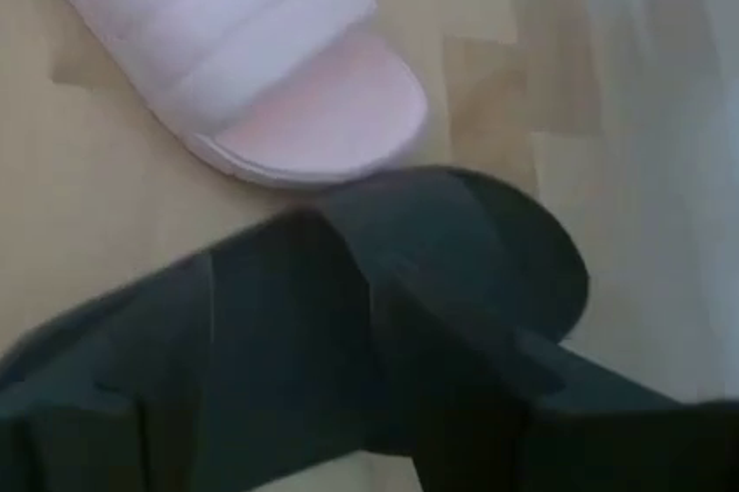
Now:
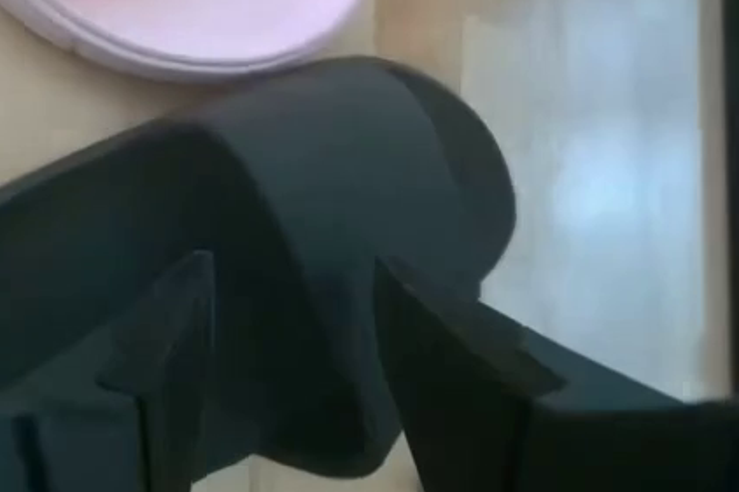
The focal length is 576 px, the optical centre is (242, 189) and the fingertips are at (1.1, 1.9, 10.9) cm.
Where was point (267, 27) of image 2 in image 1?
[356, 148]
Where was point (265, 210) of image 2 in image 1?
[351, 258]
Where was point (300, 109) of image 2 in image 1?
[374, 197]
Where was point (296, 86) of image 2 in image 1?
[377, 186]
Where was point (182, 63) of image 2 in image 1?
[302, 177]
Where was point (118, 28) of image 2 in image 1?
[262, 158]
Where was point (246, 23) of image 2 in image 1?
[341, 148]
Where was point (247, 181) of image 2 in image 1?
[339, 241]
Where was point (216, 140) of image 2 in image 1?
[319, 219]
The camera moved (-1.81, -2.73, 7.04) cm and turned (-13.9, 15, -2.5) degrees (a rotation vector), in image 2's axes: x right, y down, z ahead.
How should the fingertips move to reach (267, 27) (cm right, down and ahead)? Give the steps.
In image 1: (356, 148)
Lens distortion: small
Without the rotation = (356, 148) rotated by (13.9, -15, 2.5) degrees = (210, 5)
Shift in x = 210 - 267 = -57 px
Pixels from centre = 210 - 242 = -32 px
Depth = (focal length * move right - pixels from centre * move ahead) / shift = (576 * (-1.81) - (-32) * 7.04) / (-57) = (-1042.56 - (-225.28)) / (-57) = -817.28 / (-57) = 14.3 cm
Right of the camera = (x - centre x) * depth / focal length = (267 - 242) * 14.3 / 576 = 0.6 cm
Down from the camera = (y - centre y) * depth / focal length = (27 - 189) * 14.3 / 576 = -4.0 cm
Offset = (right, down, depth) - fingertips = (0.6, -4.0, 14.3) - (1.1, 1.9, 10.9) = (-0.5, -5.9, 3.4) cm
Would closing now pinch that exact spot? no
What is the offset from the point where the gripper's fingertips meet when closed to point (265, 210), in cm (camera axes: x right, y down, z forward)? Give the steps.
In image 1: (351, 258)
Lens distortion: small
Without the rotation = (351, 258) rotated by (13.9, -15, 2.5) degrees = (198, 118)
Shift in y = 118 - 210 = -92 px
Pixels from centre = 118 - 189 = -71 px
Depth = (focal length * move down - pixels from centre * move ahead) / shift = (576 * (-2.73) - (-71) * 7.04) / (-92) = (-1572.48 - (-499.84)) / (-92) = -1072.64 / (-92) = 11.7 cm
Right of the camera = (x - centre x) * depth / focal length = (265 - 242) * 11.7 / 576 = 0.5 cm
Down from the camera = (y - centre y) * depth / focal length = (210 - 189) * 11.7 / 576 = 0.4 cm
Offset = (right, down, depth) - fingertips = (0.5, 0.4, 11.7) - (1.1, 1.9, 10.9) = (-0.6, -1.5, 0.8) cm
Would closing now pinch that exact spot? maybe
